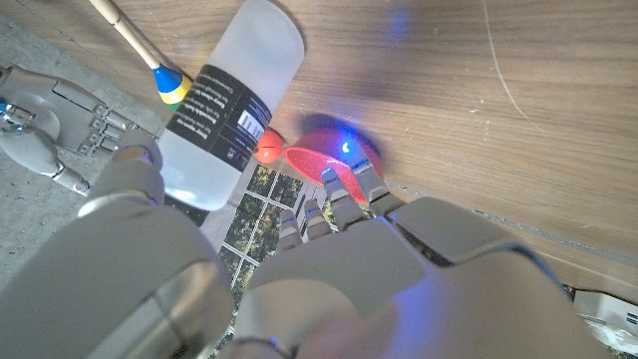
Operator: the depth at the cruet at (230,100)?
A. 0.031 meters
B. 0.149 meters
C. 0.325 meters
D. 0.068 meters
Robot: B
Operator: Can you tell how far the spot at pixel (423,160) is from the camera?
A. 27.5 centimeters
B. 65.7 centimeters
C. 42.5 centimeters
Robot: A
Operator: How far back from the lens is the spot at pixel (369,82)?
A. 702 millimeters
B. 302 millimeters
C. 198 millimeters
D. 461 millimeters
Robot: C
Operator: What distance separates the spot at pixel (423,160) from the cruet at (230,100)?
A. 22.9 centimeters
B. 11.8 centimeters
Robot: A
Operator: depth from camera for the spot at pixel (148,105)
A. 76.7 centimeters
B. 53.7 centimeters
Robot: A
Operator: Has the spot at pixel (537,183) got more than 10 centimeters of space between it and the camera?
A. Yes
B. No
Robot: A
